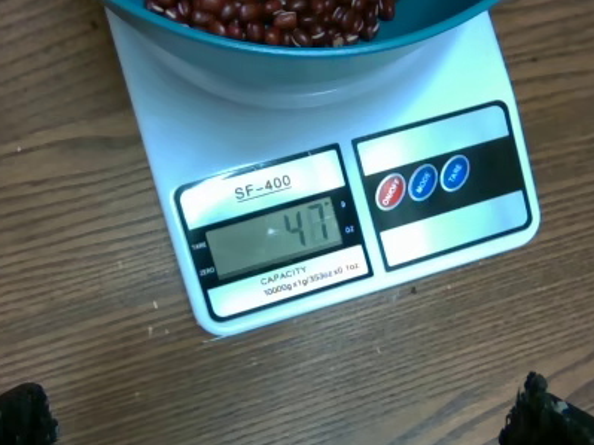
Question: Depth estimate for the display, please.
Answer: Somewhere near 19.5 cm.

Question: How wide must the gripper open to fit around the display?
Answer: Around 1.9 cm across.

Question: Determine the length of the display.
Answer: 5.1 cm or so.

